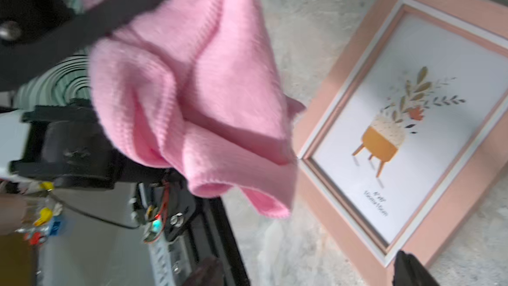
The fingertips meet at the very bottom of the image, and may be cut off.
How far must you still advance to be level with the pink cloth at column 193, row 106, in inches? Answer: 2.3 inches more.
